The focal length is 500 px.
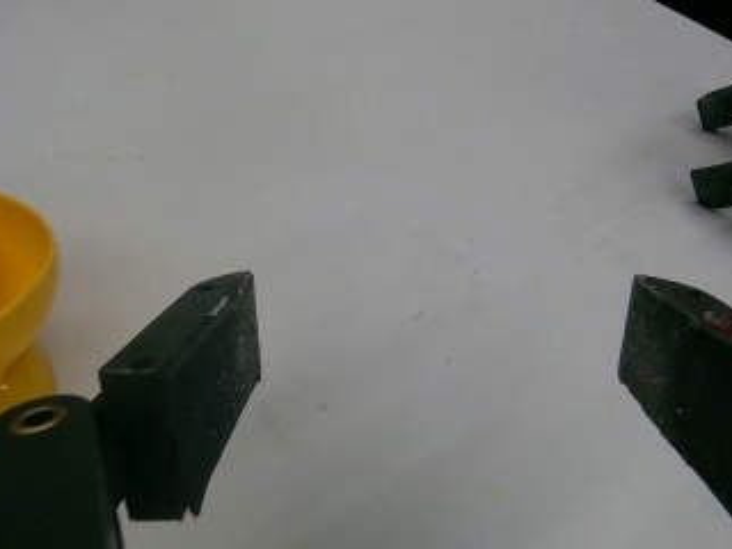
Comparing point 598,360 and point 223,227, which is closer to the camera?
point 598,360

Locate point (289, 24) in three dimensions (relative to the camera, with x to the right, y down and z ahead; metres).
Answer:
(-0.051, -0.169, 0.337)

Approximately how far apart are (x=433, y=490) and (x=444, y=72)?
25.9 centimetres

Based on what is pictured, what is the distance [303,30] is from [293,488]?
290 mm

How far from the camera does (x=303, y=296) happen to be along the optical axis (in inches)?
7.98

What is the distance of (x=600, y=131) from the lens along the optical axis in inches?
11.63

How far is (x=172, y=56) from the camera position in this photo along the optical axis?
300 mm

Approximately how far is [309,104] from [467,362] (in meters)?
0.18

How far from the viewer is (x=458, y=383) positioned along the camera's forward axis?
18.5 cm

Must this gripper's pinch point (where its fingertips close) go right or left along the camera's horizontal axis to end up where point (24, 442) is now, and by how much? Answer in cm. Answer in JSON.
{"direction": "left", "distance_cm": 5.5}

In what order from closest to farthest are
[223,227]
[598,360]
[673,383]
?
1. [673,383]
2. [598,360]
3. [223,227]

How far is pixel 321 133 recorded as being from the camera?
0.27 m

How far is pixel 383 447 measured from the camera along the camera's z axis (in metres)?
0.17

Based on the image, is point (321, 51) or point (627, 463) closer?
point (627, 463)

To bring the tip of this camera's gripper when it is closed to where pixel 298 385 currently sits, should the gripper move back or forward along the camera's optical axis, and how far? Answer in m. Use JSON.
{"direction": "forward", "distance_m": 0.066}

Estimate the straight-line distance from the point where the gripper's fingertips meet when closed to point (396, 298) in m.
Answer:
0.09

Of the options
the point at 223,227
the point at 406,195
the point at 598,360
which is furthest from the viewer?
the point at 406,195

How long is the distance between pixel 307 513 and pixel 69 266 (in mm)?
134

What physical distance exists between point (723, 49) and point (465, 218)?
326mm

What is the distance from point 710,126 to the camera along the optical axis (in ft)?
1.00

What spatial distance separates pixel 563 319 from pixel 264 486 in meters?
0.14

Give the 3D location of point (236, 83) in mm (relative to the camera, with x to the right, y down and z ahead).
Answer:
(-74, -110, 289)

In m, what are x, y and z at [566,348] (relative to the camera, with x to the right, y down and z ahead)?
(0.082, 0.030, 0.198)

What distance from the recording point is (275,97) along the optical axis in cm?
28.4

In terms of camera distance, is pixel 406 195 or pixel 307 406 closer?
pixel 307 406

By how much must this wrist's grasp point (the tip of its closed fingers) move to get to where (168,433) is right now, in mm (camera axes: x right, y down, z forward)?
(-42, 14, -46)

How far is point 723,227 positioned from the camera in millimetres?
252
